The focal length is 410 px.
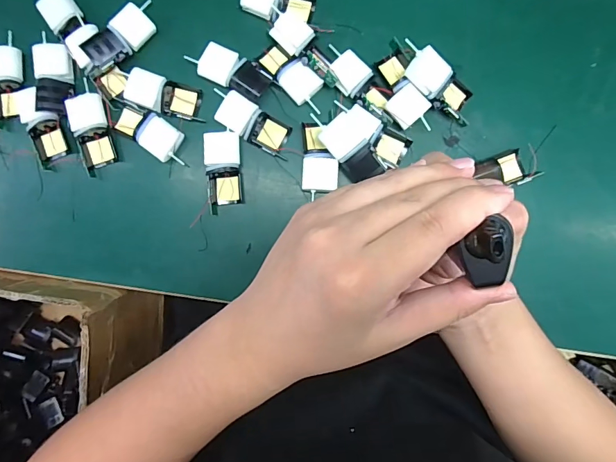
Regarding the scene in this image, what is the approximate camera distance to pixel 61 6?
42.1 centimetres

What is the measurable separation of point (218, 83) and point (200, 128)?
5.2 cm

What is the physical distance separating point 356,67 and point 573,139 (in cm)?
24.4

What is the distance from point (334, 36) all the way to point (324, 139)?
117mm

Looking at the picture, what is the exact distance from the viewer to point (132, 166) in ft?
1.434

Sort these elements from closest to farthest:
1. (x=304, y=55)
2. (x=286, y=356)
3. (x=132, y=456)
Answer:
(x=286, y=356) → (x=132, y=456) → (x=304, y=55)

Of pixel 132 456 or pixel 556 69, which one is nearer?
pixel 132 456

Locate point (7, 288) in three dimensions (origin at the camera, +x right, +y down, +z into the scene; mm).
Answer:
(-300, 56, 394)

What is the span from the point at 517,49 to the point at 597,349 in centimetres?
32.2

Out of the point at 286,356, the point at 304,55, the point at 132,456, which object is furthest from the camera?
the point at 304,55

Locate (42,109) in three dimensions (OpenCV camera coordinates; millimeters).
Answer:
(-288, -131, 420)

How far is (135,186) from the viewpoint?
0.436 meters

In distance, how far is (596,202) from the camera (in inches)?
17.26

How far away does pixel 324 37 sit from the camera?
42.8 cm

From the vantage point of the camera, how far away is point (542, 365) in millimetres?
326

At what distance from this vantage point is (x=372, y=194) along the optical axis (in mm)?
212

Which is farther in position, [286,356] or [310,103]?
[310,103]

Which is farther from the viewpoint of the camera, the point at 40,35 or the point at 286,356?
the point at 40,35

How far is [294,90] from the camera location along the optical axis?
1.396ft

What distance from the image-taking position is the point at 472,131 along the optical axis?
44.2 centimetres

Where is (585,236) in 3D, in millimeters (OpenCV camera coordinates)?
(285, 5, 436)

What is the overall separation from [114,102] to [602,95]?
20.81 inches

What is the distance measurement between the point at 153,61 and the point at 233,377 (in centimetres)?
35.7
